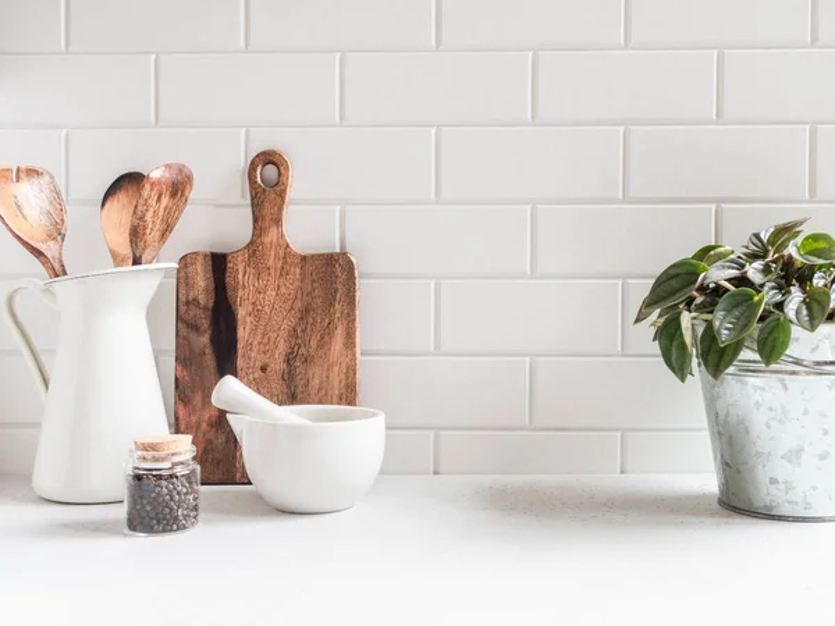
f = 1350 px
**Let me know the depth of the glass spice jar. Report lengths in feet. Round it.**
4 feet.

